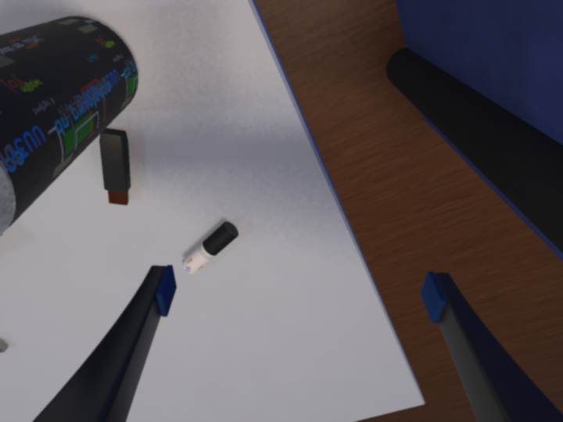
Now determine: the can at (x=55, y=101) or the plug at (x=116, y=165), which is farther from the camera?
The plug.
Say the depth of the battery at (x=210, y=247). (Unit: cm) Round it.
27 cm.
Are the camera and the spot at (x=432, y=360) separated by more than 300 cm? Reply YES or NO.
NO.
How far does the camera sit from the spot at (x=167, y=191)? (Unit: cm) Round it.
26 cm.
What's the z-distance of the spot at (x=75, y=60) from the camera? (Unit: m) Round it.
0.15 m.
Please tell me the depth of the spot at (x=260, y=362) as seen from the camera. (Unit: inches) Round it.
15 in.
